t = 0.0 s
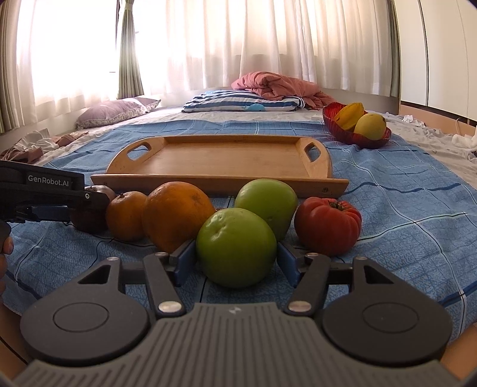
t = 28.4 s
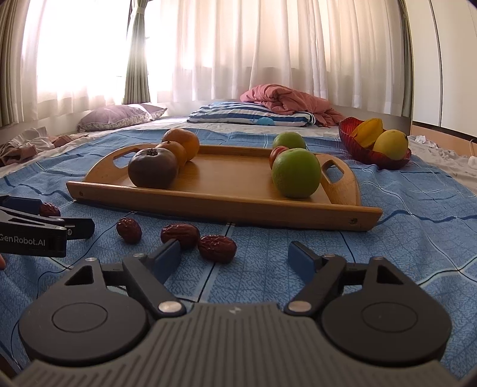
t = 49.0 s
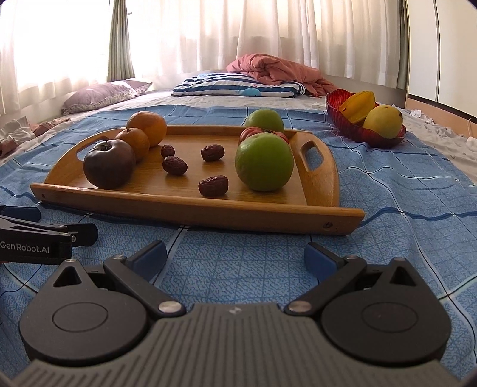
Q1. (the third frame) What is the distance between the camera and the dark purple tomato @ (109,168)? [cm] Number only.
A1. 20.7

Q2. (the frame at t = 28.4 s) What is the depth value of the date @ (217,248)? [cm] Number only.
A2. 15.0

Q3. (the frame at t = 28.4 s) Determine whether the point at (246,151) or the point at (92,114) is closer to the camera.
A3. point at (246,151)

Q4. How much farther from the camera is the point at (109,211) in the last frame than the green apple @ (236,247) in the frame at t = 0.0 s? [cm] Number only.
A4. 7.0

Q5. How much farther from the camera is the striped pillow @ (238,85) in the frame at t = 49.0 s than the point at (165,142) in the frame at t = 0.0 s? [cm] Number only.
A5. 51.9

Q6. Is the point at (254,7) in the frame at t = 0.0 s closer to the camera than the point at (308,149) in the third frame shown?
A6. nope

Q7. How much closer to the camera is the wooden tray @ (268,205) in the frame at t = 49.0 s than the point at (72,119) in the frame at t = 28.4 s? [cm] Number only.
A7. 95.4

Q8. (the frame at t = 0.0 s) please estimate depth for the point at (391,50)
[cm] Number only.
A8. 124.7

